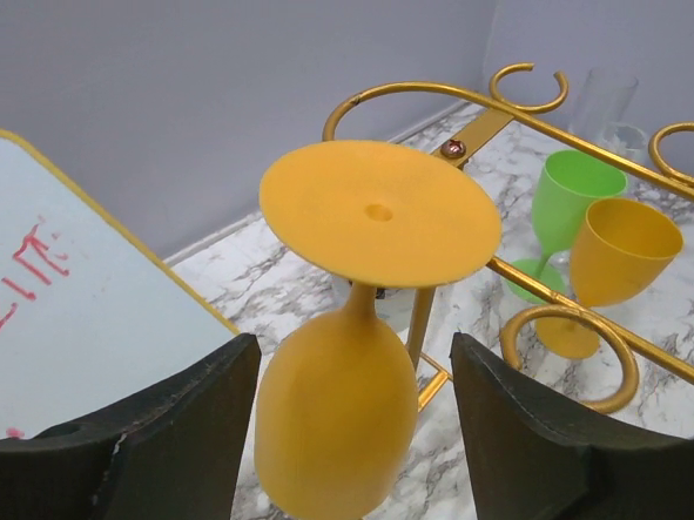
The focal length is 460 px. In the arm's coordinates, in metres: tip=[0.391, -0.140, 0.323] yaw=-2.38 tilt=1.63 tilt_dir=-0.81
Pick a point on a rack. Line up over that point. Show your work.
Rack: at (502, 113)
Going straight down, the gripper lands at: (355, 344)
Gap right in the image: about 0.059 m
Gap up in the image: about 0.095 m
Image right, in the arm's axes = (cos(yaw), sin(yaw)) = (cos(-2.38), sin(-2.38)) = (-0.724, -0.690)
Image up, in the arm's axes = (-sin(yaw), cos(yaw)) = (0.690, -0.724)
Move = gap right * image right + gap up * image up = 0.059 * (-0.724, -0.690) + 0.095 * (0.690, -0.724) = (0.023, -0.109) m
Target = tip + move = (0.391, -0.140) + (0.023, -0.109) = (0.414, -0.249) m
Length of the move = sqrt(0.023^2 + (-0.109)^2) = 0.111 m
Lined up to begin with (within 0.02 m)? 0.111 >= 0.02, so no
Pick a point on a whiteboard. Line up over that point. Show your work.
Whiteboard: at (96, 322)
Going straight down, the gripper lands at: (355, 344)
Gap right in the image: about -0.206 m
Gap up in the image: about 0.135 m
Image right, in the arm's axes = (cos(yaw), sin(yaw)) = (cos(-2.38), sin(-2.38)) = (-0.724, -0.690)
Image up, in the arm's axes = (-sin(yaw), cos(yaw)) = (0.690, -0.724)
Move = gap right * image right + gap up * image up = -0.206 * (-0.724, -0.690) + 0.135 * (0.690, -0.724) = (0.242, 0.044) m
Target = tip + move = (0.391, -0.140) + (0.242, 0.044) = (0.633, -0.096) m
Length of the move = sqrt(0.242^2 + 0.044^2) = 0.246 m
Lined up to begin with (within 0.02 m)? 0.246 >= 0.02, so no
